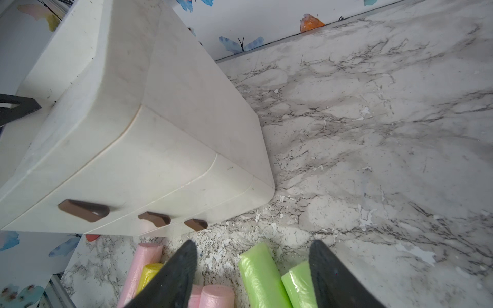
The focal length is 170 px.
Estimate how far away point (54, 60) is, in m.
0.204
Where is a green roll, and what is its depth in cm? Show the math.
Position in the image: (261, 276)
Opposite edges: (245, 287), (279, 274)
Size in the image = sqrt((279 - 245)**2 + (287 - 274)**2) = 36 px
True size ~ 4.7 cm
Distance = focal length * true size / size in the image = 170 * 4.7 / 36 = 22.2 cm
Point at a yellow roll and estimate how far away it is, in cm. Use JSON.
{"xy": [151, 268], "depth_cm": 30.9}
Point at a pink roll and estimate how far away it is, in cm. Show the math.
Position in the image: (218, 295)
Opposite edges: (200, 296), (234, 296)
Size in the image = 234 - 200 = 34 px
True size ~ 4.7 cm
Distance = focal length * true size / size in the image = 170 * 4.7 / 34 = 23.5 cm
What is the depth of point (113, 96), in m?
0.098
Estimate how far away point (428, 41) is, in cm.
27.0
